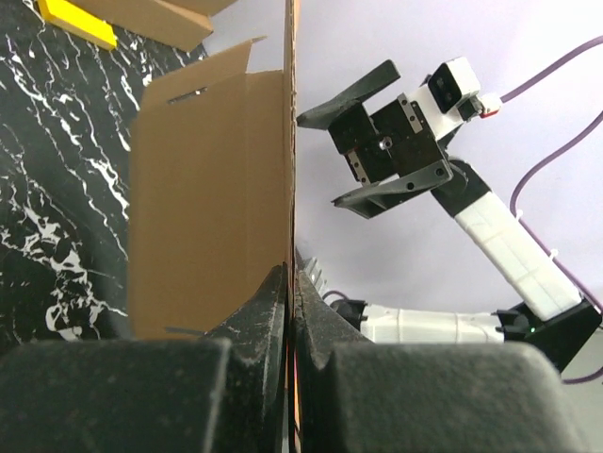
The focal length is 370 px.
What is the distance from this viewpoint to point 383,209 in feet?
1.343

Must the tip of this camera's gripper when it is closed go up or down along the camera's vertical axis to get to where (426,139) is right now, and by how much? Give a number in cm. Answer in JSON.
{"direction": "up", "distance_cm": 11.4}

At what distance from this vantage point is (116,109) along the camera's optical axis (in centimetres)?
45.3

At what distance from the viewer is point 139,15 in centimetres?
50.7

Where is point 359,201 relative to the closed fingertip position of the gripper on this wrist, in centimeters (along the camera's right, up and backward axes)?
(6.9, 4.7, -23.4)

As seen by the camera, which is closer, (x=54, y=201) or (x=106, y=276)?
(x=54, y=201)

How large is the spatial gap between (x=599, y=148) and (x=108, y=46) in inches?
31.57

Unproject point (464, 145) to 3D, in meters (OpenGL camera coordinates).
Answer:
(0.325, 0.160, -0.706)

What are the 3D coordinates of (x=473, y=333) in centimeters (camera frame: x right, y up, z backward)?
(24.2, -14.2, -49.8)

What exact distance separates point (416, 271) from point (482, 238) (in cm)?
36.5

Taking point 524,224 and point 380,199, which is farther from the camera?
point 524,224

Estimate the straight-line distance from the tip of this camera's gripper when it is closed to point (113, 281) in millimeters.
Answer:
289

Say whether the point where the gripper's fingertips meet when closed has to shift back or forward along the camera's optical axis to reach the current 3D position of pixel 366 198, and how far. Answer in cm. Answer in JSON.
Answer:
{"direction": "forward", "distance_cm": 23.2}

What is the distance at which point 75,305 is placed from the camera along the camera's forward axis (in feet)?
1.075

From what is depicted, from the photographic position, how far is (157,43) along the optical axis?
1.909ft

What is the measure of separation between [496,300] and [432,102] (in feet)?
1.895

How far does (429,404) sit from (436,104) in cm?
41.6

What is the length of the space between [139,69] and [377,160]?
0.360 m

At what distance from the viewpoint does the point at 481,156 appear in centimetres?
70.3

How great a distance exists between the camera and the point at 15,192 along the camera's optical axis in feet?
1.023

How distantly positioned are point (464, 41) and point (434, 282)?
0.483m

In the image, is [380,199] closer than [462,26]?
Yes

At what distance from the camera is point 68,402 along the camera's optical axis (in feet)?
0.099

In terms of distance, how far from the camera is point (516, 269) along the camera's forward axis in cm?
47.0

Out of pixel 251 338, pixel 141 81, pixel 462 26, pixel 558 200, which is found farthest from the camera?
pixel 558 200

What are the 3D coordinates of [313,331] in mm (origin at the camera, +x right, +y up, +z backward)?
(4, -23, -82)

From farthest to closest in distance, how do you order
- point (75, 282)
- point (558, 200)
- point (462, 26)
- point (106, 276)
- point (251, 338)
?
point (558, 200) > point (462, 26) > point (106, 276) > point (75, 282) > point (251, 338)
